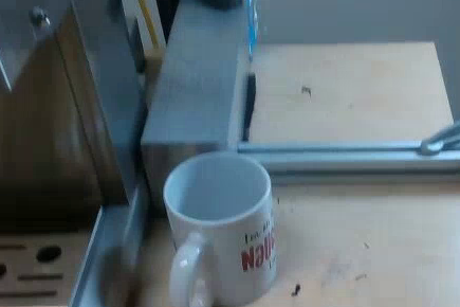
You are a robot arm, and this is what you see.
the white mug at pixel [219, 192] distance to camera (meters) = 0.523
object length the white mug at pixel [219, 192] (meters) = 0.121
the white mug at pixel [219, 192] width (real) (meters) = 0.075
